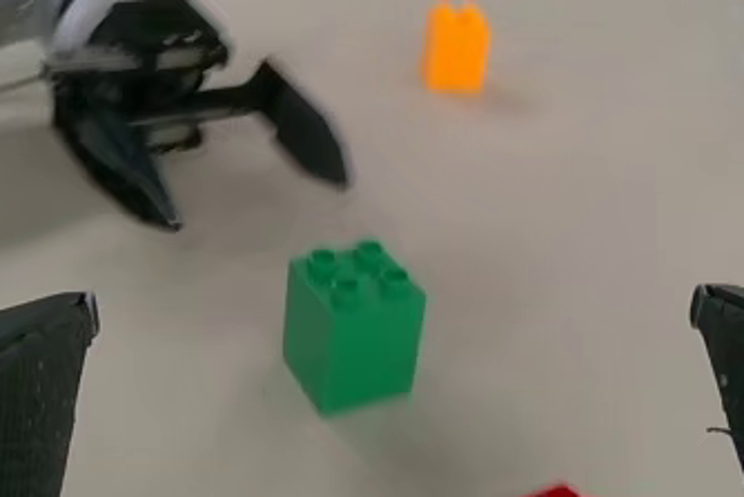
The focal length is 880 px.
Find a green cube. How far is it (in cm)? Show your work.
Location: (355, 304)
Edges: (354, 248), (354, 406)
Size in the image = 406 - 248 = 158 px
Real size: about 4.9 cm
Depth = focal length * real size / size in the image = 880 * 4.9 / 158 = 27.3 cm
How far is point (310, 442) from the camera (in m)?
0.264
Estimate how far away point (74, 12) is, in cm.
34.2
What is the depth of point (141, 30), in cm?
33.6
